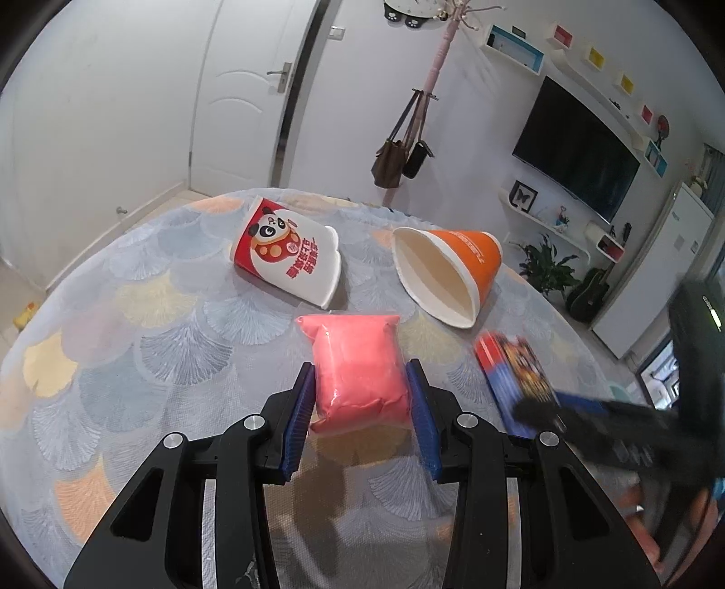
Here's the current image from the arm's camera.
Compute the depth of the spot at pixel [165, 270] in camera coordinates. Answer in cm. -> The camera is 16.7 cm from the spot at pixel [165, 270].
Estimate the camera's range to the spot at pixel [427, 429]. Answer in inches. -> Looks like 3.2 in.
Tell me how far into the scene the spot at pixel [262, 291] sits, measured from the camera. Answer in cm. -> Somewhere near 19.1 cm.
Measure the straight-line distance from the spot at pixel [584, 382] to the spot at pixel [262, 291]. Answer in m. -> It comes to 0.352 m.
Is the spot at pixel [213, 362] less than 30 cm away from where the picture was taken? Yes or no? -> yes
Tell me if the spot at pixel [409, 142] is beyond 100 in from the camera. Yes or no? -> no
